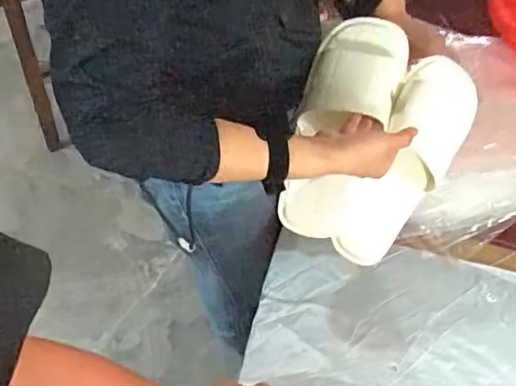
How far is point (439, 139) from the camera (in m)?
0.70
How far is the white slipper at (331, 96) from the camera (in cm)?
69.3
